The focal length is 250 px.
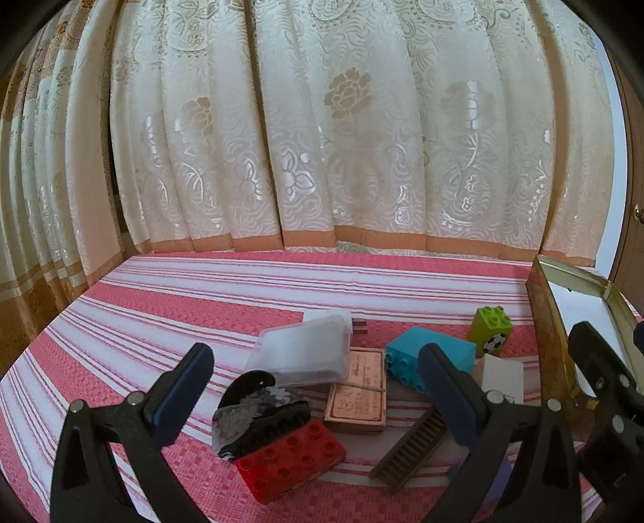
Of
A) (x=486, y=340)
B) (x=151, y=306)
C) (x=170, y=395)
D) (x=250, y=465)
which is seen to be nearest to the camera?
(x=170, y=395)

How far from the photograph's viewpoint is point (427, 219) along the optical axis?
37.2 cm

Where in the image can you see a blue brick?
[429, 338]

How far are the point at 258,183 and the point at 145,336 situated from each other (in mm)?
279

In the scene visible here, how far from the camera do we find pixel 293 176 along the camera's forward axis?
1.141 feet

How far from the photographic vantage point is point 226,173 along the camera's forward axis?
0.359 metres

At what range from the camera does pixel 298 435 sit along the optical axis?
0.420ft

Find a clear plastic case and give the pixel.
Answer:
(302, 350)

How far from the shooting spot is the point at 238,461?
0.354ft

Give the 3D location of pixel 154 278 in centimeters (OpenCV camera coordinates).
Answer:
(-28.4, 0.5, 36.9)

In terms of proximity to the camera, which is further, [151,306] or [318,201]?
[318,201]

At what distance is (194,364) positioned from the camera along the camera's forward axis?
0.084m

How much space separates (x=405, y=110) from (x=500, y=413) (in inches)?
14.13

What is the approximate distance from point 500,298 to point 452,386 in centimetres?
28.5

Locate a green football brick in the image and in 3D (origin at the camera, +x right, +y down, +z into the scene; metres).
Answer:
[491,332], at (0.159, 0.052, 0.176)

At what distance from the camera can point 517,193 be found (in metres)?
0.310

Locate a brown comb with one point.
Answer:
[411,447]

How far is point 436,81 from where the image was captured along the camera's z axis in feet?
0.824

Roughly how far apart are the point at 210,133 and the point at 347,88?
236 millimetres

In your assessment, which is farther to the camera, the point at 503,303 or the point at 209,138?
the point at 209,138

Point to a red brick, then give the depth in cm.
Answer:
(292, 461), 11.2 cm

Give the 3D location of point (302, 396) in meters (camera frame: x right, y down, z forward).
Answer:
(-0.009, 0.080, 0.149)

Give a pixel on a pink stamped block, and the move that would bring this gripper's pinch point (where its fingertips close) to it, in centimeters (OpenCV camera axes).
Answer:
(358, 396), offset (3.1, 5.1, 2.6)
